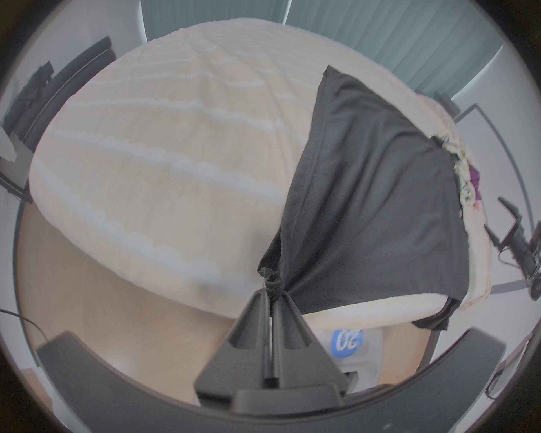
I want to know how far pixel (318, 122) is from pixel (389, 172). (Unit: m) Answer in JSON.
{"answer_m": 0.105}
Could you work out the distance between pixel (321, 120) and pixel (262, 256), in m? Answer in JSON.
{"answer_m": 0.160}
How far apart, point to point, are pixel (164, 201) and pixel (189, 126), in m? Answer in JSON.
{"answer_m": 0.083}
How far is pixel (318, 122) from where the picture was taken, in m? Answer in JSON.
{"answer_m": 0.147}
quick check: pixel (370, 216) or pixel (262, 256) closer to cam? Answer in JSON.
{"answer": "pixel (262, 256)"}
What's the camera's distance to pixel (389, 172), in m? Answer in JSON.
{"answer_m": 0.144}
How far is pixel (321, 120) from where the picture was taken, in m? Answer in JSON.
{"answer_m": 0.146}
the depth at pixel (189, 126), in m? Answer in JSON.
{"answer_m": 0.123}
